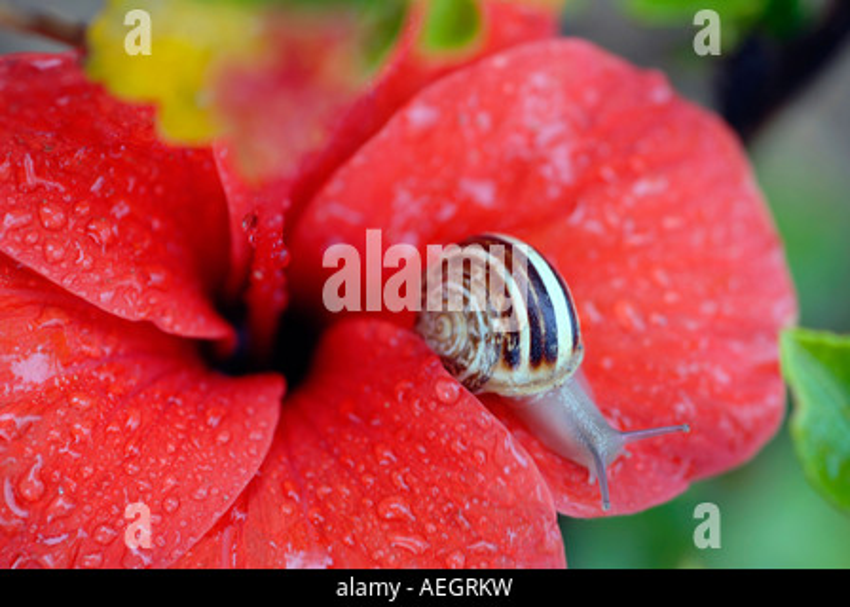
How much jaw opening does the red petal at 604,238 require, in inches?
2.1
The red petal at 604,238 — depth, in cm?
15.0
